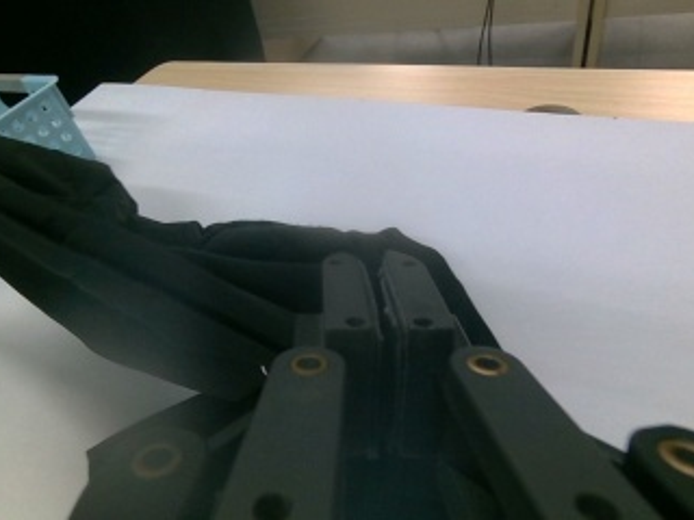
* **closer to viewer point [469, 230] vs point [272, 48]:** point [469, 230]
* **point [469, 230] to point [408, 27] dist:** 1358mm
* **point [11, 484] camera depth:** 242mm
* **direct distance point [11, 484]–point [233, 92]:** 396mm
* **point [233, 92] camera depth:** 496mm
